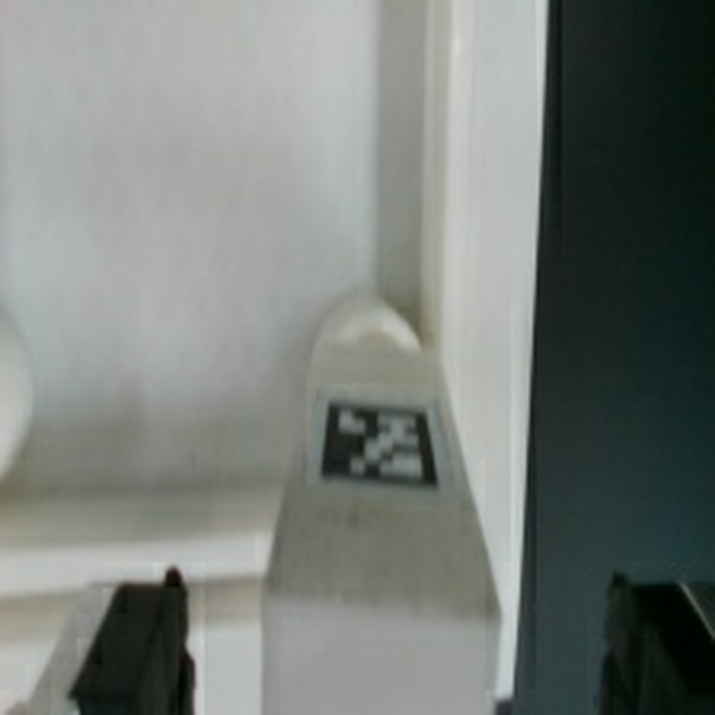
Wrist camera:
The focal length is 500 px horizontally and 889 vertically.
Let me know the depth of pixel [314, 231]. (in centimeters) about 16.0 cm
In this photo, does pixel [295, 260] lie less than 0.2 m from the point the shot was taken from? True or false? true
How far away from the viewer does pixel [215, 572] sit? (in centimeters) about 13.8 cm
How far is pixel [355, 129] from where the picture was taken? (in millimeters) about 158 mm
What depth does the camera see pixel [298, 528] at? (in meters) about 0.079 m
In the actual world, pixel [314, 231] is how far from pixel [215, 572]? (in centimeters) about 6.5 cm
